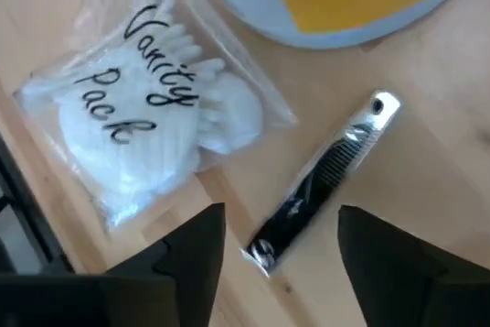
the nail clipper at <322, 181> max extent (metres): 0.087
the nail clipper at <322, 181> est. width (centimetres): 1.5
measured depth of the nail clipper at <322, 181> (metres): 0.117
